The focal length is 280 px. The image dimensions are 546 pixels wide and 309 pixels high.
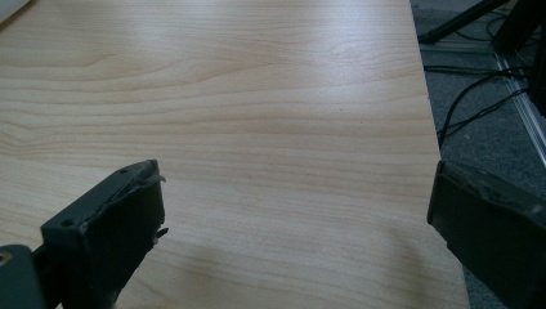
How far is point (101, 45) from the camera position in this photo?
19.3 cm

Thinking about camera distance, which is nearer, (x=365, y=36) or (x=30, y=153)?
(x=30, y=153)

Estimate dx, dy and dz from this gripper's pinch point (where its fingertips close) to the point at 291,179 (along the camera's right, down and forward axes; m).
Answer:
(0.000, 0.005, 0.011)

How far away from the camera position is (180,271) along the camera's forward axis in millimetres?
104

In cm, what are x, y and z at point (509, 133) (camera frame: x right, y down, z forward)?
(71.9, -6.4, 84.4)

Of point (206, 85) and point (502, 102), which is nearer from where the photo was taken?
point (206, 85)

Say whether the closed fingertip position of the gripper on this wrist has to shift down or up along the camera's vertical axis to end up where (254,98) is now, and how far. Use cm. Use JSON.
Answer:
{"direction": "up", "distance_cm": 3.7}

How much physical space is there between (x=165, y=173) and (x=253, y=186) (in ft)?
0.137

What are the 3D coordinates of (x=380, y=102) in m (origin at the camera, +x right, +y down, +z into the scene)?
(0.057, -0.027, 0.146)

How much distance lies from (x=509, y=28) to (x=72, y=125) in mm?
1342

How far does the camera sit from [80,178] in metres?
0.131

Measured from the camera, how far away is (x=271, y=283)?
99mm

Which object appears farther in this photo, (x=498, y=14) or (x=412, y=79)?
(x=498, y=14)

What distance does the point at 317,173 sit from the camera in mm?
124

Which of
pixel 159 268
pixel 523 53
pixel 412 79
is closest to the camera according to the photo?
pixel 159 268

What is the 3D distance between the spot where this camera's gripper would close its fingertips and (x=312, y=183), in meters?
0.014

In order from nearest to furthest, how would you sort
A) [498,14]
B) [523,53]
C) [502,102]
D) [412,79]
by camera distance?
[412,79] < [502,102] < [523,53] < [498,14]

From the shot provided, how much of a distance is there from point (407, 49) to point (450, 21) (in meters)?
1.162

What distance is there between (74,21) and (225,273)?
9.07 inches

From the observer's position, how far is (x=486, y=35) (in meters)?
1.120

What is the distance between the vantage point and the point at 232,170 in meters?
0.128

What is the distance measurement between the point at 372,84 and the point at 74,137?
0.533ft

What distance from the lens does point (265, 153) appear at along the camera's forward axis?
0.132 meters

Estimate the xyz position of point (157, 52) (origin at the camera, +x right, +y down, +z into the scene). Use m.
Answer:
(-0.076, -0.068, 0.184)

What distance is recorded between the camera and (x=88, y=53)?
18.9cm

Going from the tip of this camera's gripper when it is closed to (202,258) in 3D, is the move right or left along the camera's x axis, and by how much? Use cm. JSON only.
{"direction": "left", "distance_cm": 3.5}
